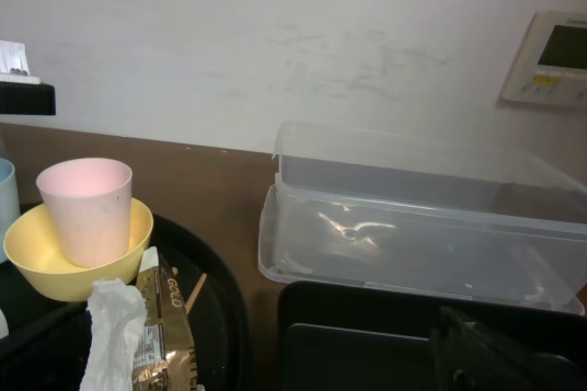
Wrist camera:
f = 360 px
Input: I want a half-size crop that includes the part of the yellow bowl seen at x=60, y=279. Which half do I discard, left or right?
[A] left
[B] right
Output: [B] right
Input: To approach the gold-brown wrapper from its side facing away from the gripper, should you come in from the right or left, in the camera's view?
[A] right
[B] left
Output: [B] left
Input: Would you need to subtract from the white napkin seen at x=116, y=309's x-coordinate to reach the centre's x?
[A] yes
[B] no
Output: [B] no
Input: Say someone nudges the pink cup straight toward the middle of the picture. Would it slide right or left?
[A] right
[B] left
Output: [A] right
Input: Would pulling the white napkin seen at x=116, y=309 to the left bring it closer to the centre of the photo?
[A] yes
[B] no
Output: [B] no
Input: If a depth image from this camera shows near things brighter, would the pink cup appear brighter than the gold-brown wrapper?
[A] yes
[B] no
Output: [B] no
